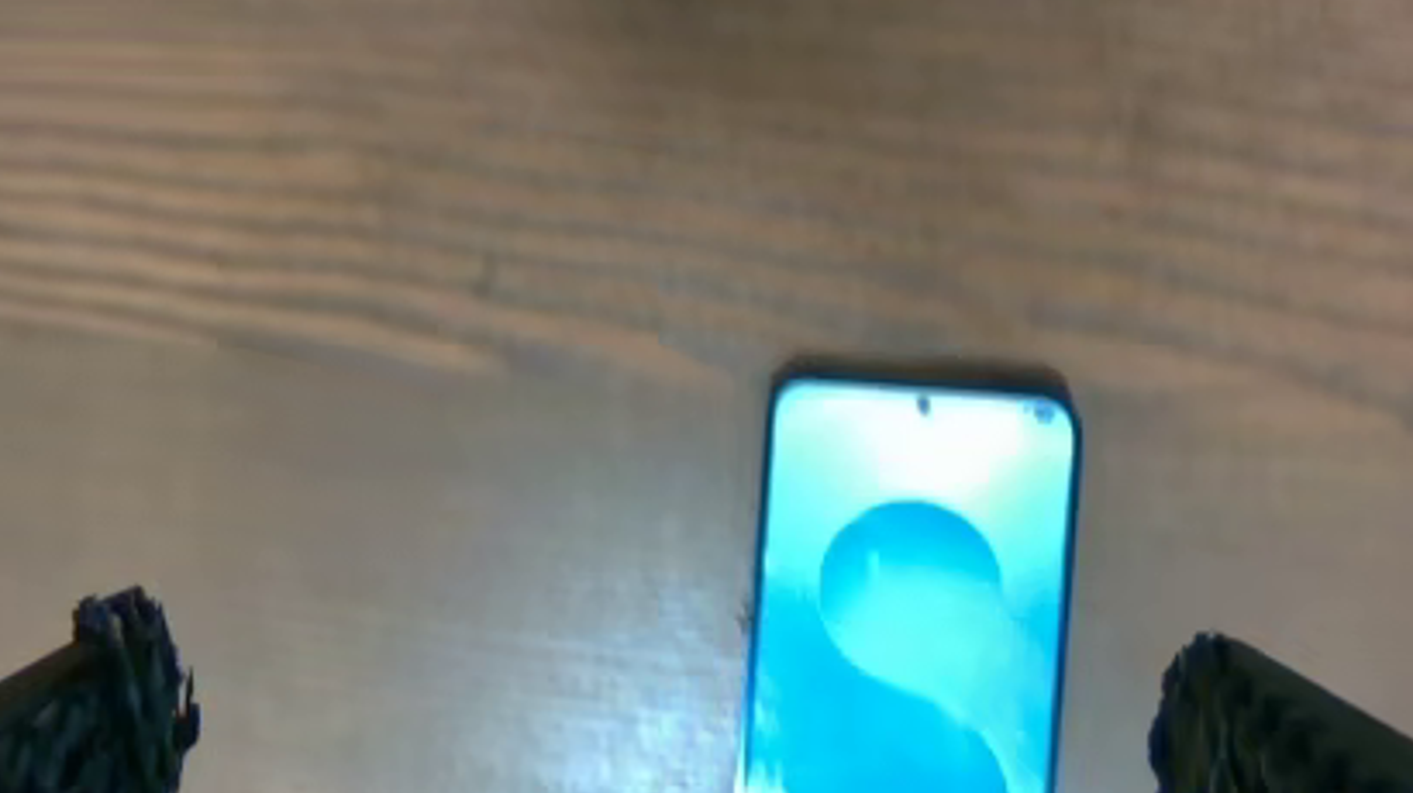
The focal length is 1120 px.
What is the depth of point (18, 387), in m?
0.306
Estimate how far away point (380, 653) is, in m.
0.295
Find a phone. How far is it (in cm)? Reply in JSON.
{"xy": [921, 456], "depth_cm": 27.4}
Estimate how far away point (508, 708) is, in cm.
29.2
